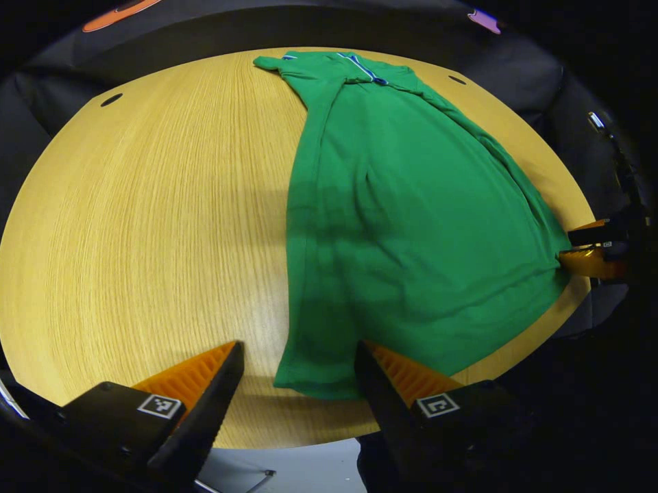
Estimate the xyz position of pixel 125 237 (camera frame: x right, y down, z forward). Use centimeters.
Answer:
(-20.9, -1.1, 15.3)

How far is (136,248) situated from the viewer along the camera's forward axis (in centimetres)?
15.3

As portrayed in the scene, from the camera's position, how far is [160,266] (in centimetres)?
15.3

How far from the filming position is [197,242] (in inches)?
6.51

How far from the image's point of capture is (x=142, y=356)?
125 millimetres

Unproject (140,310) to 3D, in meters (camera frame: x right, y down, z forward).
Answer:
(-0.173, 0.068, 0.138)

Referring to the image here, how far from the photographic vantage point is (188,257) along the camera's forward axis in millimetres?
161

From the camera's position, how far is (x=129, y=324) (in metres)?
0.131

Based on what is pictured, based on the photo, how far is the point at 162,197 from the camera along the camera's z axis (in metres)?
0.172

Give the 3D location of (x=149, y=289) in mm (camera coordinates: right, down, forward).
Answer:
(-160, 45, 146)

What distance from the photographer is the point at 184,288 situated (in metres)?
0.152

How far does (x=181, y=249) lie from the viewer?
161mm
